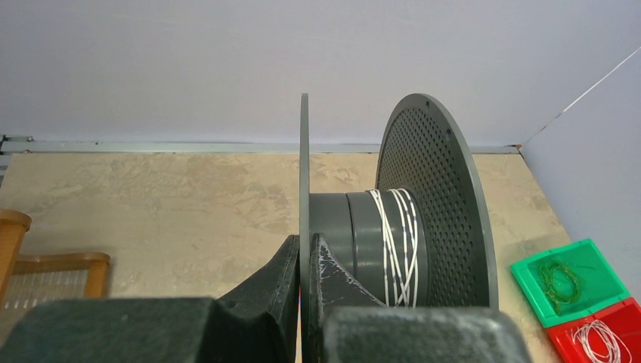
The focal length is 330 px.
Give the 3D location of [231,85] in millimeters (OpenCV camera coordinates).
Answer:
(-161, -170, 555)

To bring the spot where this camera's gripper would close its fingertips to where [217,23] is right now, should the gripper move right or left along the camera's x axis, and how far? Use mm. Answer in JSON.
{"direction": "left", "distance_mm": 146}

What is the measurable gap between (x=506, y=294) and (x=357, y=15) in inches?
22.81

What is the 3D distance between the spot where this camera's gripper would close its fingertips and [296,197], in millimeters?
479

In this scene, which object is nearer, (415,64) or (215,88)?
(215,88)

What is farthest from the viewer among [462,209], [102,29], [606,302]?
[606,302]

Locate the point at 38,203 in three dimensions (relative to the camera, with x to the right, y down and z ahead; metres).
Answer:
(-0.446, 0.030, 0.499)

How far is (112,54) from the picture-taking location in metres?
0.471

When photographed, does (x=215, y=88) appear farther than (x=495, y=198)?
No

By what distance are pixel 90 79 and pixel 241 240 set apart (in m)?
0.343

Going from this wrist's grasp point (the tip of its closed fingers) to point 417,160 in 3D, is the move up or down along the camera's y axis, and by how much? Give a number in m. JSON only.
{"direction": "up", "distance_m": 0.037}

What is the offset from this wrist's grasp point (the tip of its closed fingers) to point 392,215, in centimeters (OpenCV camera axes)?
(4.1, -1.0, 1.1)

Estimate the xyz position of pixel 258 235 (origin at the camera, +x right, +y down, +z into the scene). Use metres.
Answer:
(-0.117, 0.088, 0.565)

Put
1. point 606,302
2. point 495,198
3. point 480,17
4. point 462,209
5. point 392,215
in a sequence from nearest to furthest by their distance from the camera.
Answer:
point 462,209 → point 392,215 → point 480,17 → point 606,302 → point 495,198

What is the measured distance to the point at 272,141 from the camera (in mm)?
696

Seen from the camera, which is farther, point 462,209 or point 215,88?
point 215,88

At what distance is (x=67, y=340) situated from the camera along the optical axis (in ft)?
0.099

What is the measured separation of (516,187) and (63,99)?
0.954 meters

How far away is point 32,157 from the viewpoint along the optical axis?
53.5 cm

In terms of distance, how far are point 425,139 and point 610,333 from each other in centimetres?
75.2

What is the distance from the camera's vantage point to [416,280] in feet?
0.490

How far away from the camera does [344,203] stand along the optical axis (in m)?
0.166

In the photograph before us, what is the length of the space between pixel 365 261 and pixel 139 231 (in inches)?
19.16

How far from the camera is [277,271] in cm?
9.6

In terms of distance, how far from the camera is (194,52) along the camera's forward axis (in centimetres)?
49.1

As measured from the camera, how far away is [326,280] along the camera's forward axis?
0.088 m

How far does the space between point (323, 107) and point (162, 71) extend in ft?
0.949
